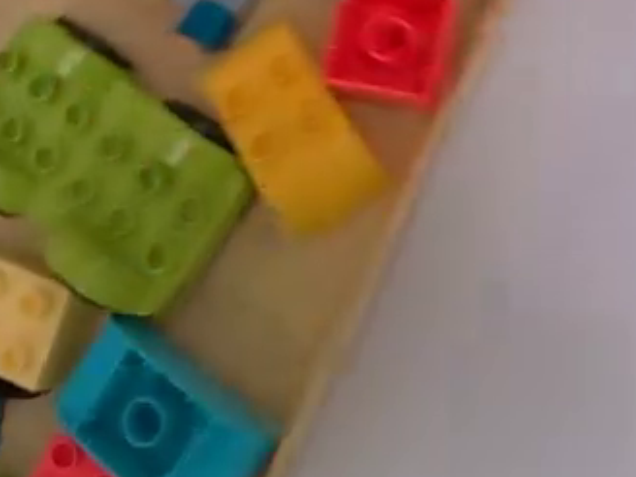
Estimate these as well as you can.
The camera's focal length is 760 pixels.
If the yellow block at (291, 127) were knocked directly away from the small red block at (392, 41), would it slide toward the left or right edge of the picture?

left

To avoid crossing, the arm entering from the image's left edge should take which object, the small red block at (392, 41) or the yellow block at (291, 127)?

the yellow block

